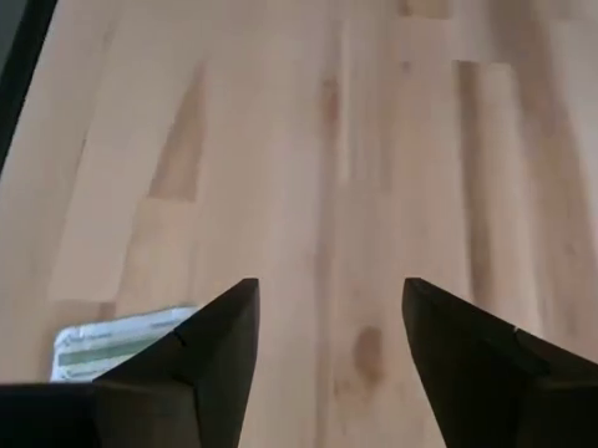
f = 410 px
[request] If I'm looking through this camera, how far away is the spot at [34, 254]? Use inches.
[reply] 10.1 inches
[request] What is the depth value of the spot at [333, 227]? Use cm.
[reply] 27.0 centimetres
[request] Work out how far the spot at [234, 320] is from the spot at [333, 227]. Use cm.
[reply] 19.5 centimetres
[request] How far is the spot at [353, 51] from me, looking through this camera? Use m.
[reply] 0.315 metres
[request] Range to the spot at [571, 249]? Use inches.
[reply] 10.7 inches
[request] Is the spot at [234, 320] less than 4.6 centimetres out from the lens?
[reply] no
